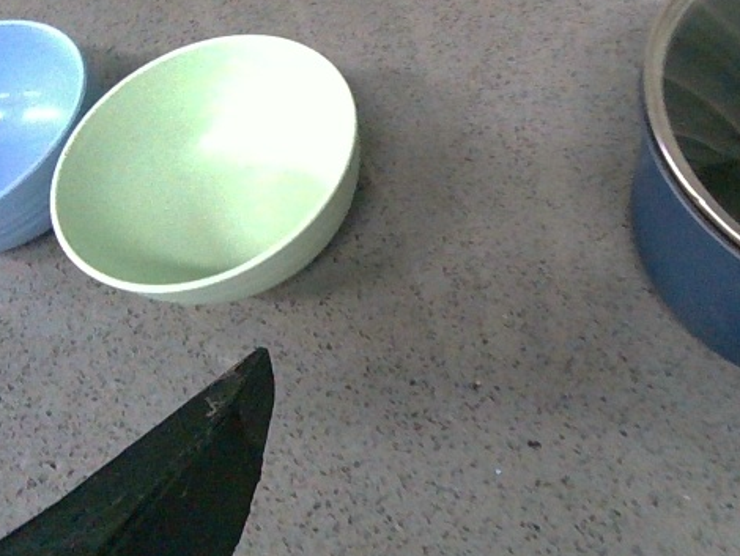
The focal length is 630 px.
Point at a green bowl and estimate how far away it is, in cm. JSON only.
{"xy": [203, 183], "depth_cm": 33.1}
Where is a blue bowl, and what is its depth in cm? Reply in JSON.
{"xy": [21, 68], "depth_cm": 34.6}
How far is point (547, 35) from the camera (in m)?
0.362
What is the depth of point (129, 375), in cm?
28.4
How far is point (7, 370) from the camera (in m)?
0.292
